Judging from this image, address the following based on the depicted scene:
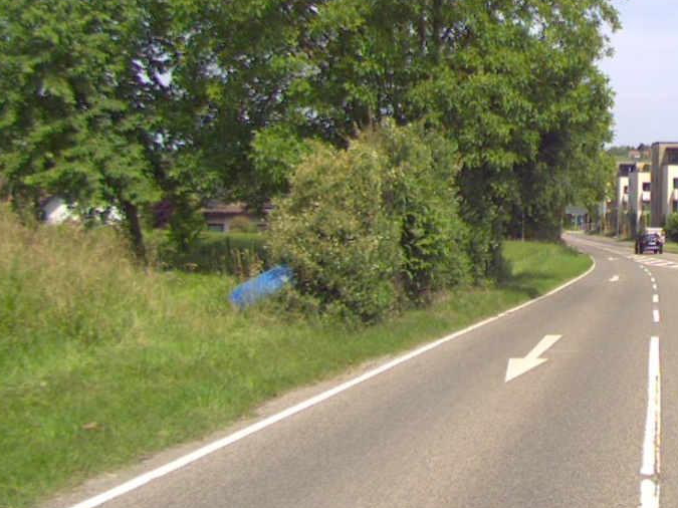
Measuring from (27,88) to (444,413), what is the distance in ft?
55.1

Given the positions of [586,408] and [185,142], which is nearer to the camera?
[586,408]

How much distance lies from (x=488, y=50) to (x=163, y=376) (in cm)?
1412

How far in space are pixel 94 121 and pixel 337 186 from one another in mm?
10333

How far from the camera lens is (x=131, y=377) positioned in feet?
30.2

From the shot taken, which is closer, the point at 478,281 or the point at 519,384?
the point at 519,384

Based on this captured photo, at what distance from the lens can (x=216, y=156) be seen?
2255 cm

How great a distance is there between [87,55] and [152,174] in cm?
283

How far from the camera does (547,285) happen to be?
28037mm

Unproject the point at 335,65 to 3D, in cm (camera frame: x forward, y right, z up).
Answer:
(2195, 0, 390)

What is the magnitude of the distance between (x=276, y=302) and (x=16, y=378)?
5317 mm

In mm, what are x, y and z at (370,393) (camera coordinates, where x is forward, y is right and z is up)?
(9479, 312, -1251)

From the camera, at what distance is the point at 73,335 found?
10309mm

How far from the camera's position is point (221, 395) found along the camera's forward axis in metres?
8.63

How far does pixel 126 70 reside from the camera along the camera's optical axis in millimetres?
26612

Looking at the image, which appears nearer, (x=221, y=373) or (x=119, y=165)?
(x=221, y=373)

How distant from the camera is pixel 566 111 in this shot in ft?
68.7

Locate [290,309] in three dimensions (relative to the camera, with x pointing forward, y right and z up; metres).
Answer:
(13.59, -0.58, -0.70)

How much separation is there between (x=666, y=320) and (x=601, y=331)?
100 inches

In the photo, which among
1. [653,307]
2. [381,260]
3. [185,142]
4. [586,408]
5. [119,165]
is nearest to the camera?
[586,408]

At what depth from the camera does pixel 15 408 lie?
25.6 ft

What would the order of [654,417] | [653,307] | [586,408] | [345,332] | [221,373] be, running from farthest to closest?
[653,307]
[345,332]
[221,373]
[586,408]
[654,417]

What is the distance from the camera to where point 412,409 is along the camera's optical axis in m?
8.48
